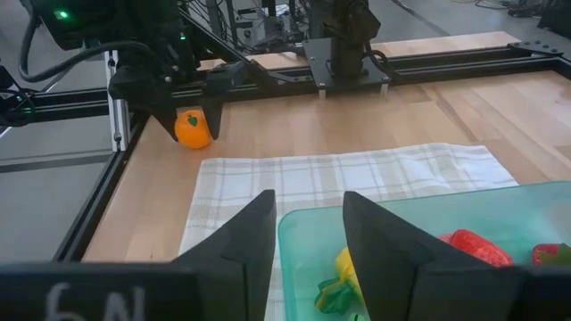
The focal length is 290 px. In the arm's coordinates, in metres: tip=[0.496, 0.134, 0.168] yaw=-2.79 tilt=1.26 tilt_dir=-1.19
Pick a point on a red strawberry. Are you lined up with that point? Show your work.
Red strawberry: pixel (467, 241)
Going straight down, the gripper lands: below the picture
Error right in the picture ≈ 0.120 m
Error up in the picture ≈ 0.060 m
Picture right, in the arm's axes = (cos(yaw), sin(yaw)) = (cos(-2.79), sin(-2.79)) = (-0.939, -0.344)
Picture up, in the arm's axes = (-sin(yaw), cos(yaw)) = (0.344, -0.939)
Move = error right · picture right + error up · picture up = 0.120 · (-0.939, -0.344) + 0.060 · (0.344, -0.939) = (-0.092, -0.098) m
Target = tip + move = (0.496, 0.134) + (-0.092, -0.098) = (0.404, 0.036) m
Distance to move = √((-0.092)² + (-0.098)²) = 0.134 m
Lined up (within 0.02 m)? 0.134 ≥ 0.02, so no
